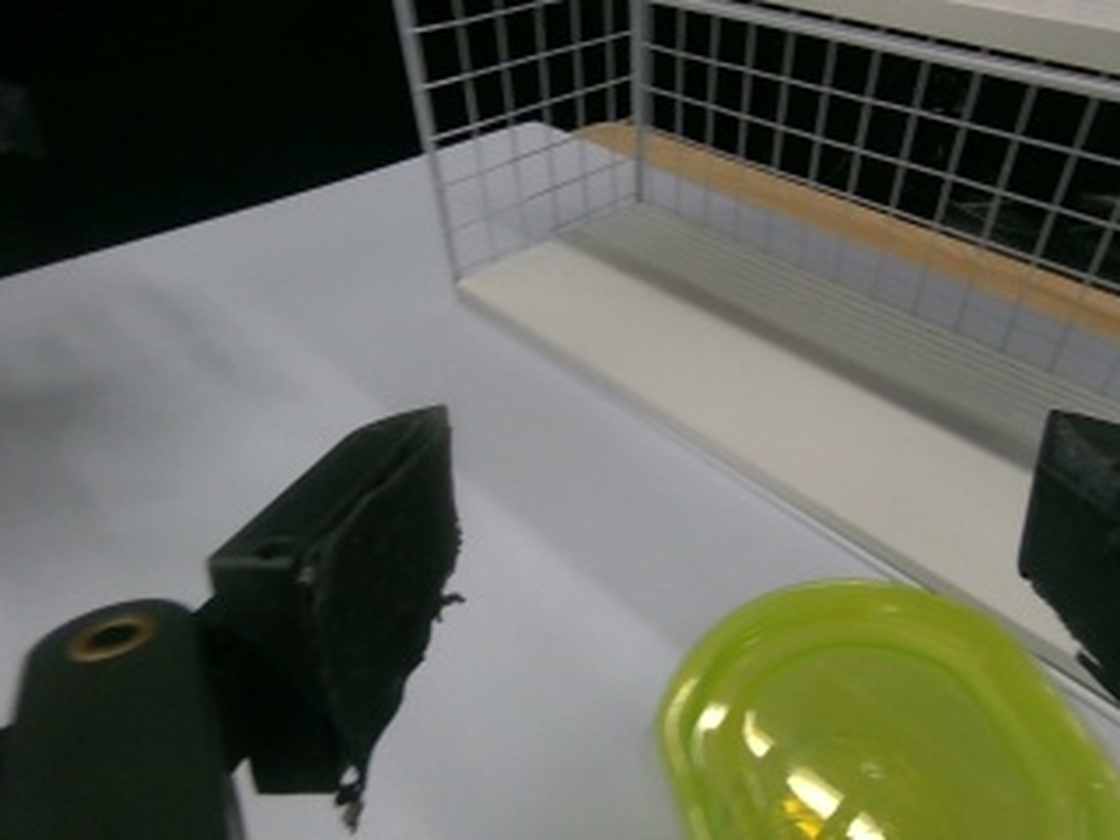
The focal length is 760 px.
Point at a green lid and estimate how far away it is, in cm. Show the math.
Pixel: (894, 726)
Edges: (659, 710), (1069, 710)
Apparent span = 1069 − 659 = 410 px
Physical span ≈ 10.3 cm
Distance from the camera = focal length × physical span ÷ apparent span = 760 × 10.3 ÷ 410 = 19.1 cm
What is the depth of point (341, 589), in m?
0.068
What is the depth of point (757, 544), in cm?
31.1
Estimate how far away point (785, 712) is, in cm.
19.4
